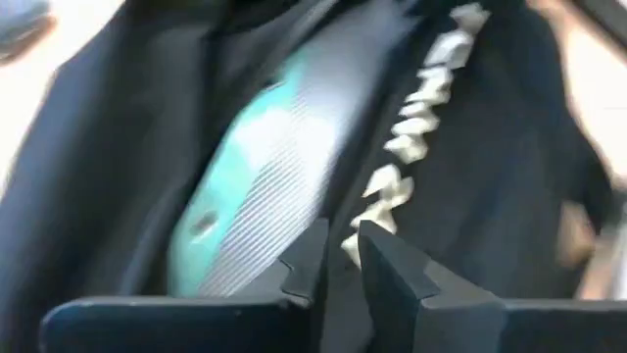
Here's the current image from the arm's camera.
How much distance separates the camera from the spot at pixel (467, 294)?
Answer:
60 millimetres
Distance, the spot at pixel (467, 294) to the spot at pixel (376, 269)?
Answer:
28 millimetres
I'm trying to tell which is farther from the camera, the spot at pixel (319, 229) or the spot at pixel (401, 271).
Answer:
the spot at pixel (319, 229)
